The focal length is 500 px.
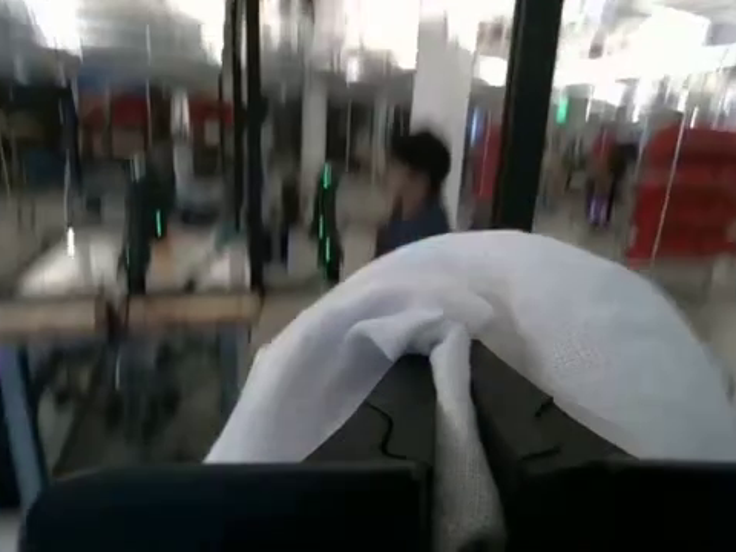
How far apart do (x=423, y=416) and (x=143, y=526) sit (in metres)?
0.042

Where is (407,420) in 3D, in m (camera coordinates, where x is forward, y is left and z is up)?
(0.068, -0.005, -0.020)

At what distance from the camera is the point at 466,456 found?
69 mm

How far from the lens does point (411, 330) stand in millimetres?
96

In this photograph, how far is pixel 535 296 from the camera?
11.3 cm

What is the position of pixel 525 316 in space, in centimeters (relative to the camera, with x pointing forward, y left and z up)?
(11.0, -3.6, -0.9)

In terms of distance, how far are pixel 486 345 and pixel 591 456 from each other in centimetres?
4.3

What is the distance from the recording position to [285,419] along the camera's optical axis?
0.103m

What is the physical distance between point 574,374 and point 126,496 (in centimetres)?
8.8

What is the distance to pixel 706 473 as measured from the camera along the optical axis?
0.034 m

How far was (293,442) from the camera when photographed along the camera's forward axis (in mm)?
102

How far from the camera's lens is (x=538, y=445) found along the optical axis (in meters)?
0.061

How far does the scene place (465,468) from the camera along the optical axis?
6.8 cm

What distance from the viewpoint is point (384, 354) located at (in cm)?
10.3

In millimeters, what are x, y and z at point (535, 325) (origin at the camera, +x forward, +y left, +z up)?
(108, -37, -11)
